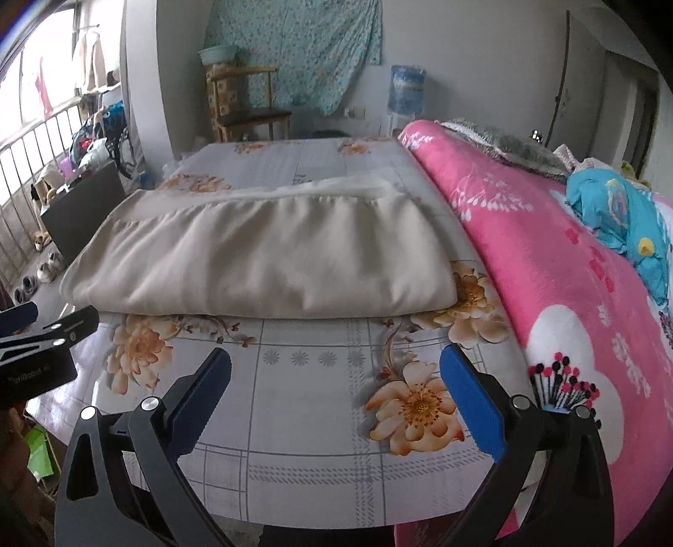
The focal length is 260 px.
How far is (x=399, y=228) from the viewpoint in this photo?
0.301 meters

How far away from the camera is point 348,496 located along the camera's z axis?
13.6cm

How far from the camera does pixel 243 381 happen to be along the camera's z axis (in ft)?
0.655

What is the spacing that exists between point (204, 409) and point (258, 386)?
128 mm

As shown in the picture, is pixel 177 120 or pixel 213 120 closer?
pixel 177 120

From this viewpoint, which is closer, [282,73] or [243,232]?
[243,232]

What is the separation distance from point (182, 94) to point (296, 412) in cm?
199.6

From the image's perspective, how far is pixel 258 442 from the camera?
164 millimetres

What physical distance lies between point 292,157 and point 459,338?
510 mm

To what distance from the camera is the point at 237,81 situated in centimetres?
142.0

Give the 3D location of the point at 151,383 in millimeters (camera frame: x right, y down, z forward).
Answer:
(-171, 98, 185)

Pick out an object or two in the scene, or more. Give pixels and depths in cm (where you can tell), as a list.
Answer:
- flowered grey bedsheet (311, 404): 19.0 cm
- pink flowered blanket (568, 274)
- large cream cloth (261, 261): 24.9 cm

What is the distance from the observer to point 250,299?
0.226 meters

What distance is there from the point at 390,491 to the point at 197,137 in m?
2.129

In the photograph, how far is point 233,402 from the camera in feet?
0.609

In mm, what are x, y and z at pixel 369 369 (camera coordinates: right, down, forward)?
(31, 78, 212)

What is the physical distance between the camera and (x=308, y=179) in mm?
457

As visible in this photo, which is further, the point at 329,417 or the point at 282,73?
the point at 282,73
